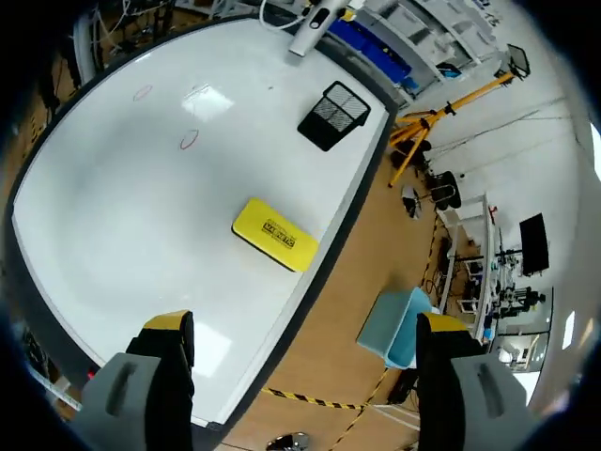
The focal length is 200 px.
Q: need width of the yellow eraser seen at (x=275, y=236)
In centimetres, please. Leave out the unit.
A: 5.1
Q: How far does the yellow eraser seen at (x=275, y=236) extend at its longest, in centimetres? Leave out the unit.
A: 11.0
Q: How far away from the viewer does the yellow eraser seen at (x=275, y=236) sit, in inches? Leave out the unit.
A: 9.5
